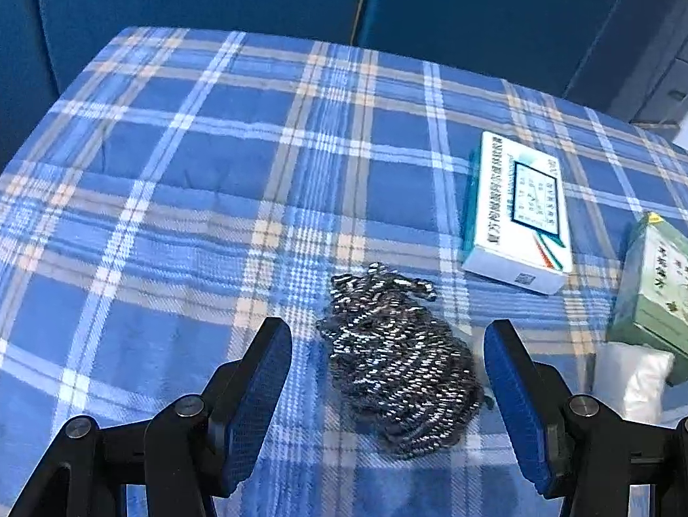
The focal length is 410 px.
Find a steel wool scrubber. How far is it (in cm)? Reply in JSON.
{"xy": [400, 355], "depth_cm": 11.1}
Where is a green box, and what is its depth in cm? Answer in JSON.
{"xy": [659, 290], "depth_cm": 17.0}
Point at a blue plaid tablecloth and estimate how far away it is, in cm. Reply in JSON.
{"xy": [171, 199], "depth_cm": 16.8}
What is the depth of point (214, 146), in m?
0.194
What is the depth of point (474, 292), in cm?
17.7
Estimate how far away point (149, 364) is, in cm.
12.2
